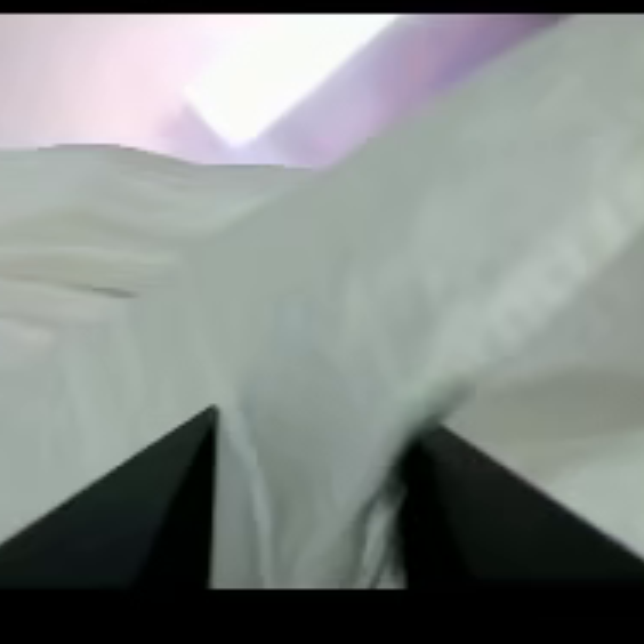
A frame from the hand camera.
In this image, the depth of point column 347, row 46 is roughly 30.3 cm.
The camera is separated from point column 22, row 97 by 31.3 cm.
Measured point to point, point column 429, row 87 and point column 179, row 94 are 9.3 cm apart.
